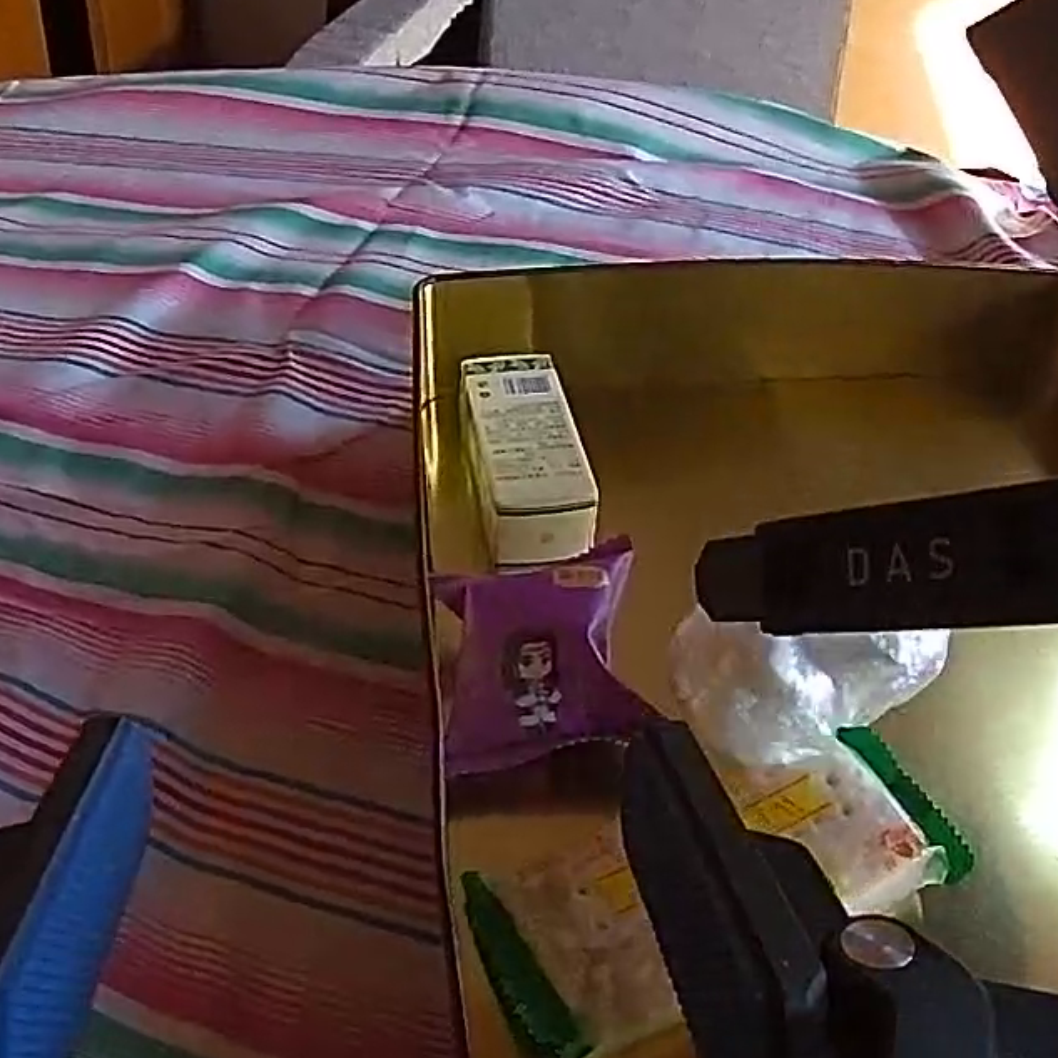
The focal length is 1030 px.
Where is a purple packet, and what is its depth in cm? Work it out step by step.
Pixel: (532, 682)
Edges: (524, 569), (551, 751)
Size in the image = √((551 - 524)² + (751 - 569)²) = 184 px
True size ≈ 4.7 cm
Distance from the camera = focal length × true size / size in the image = 1030 × 4.7 / 184 = 26.3 cm
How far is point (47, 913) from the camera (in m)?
0.085
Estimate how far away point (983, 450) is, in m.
0.340
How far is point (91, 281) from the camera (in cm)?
45.7
